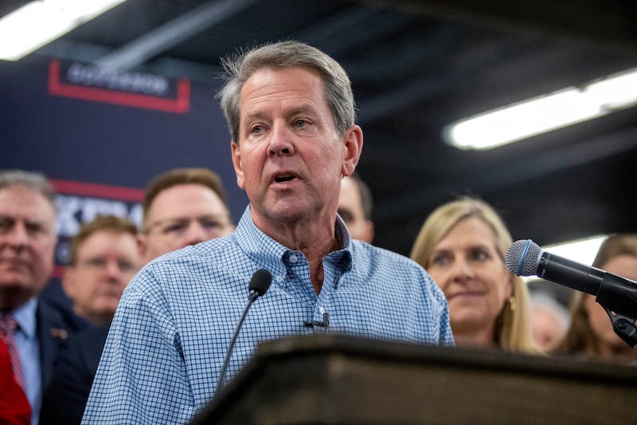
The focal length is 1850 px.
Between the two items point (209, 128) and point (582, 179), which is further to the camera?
point (582, 179)

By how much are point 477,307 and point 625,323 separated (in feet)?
11.9

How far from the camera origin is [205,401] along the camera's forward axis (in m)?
4.05

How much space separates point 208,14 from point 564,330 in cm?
419

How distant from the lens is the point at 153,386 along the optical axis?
4.00m

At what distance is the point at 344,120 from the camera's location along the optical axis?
499cm

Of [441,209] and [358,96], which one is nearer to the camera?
[441,209]

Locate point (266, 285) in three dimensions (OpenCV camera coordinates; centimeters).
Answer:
(-11, 15, 387)

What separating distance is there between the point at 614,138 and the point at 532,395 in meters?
18.3

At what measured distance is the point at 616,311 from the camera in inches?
145

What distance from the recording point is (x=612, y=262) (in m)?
7.72

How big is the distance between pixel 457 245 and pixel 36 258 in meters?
1.80

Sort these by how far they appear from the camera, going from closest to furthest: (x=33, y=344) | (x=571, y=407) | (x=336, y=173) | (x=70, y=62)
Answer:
(x=571, y=407) < (x=336, y=173) < (x=33, y=344) < (x=70, y=62)

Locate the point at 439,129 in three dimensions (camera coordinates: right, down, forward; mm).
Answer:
(1310, -893, 19906)

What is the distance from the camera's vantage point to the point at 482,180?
881 inches

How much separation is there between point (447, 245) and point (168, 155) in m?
2.03

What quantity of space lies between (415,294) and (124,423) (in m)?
1.26

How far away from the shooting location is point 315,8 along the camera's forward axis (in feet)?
49.4

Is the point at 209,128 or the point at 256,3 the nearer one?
the point at 209,128

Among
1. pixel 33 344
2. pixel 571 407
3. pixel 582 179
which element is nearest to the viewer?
pixel 571 407

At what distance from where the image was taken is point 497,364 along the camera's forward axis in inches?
90.1

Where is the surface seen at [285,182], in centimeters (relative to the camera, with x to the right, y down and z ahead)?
(-8, -7, 452)

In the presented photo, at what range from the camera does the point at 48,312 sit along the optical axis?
303 inches
